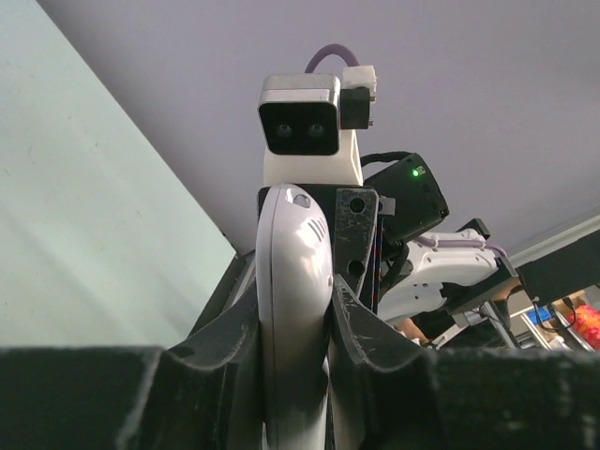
* **sensor-to-surface at (271, 67) distance (centimetres):** 67.0
* **line length the surface at (81, 118) to the surface at (271, 67) (centimetres):** 32.9
* **closest to lens, the surface at (173, 113) or the surface at (112, 158):** surface at (112, 158)
* **the surface at (322, 96) distance from viewpoint (centimetres):** 18.8
* **extra camera distance the surface at (502, 214) compared to the surface at (81, 118) (centimetres):** 17.6
